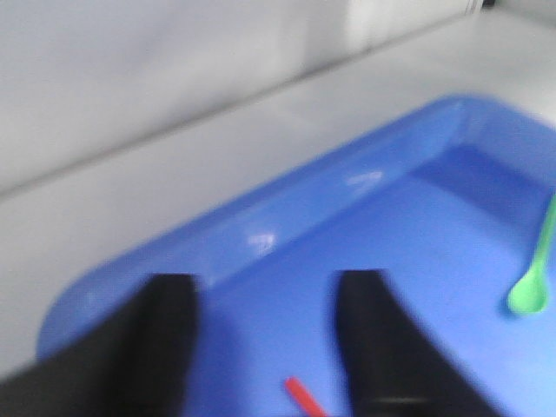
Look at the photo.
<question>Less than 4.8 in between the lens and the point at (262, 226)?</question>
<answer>No.</answer>
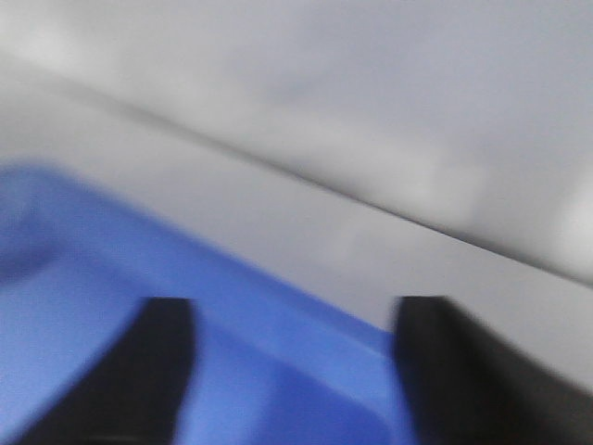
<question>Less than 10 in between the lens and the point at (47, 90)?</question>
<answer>No.</answer>
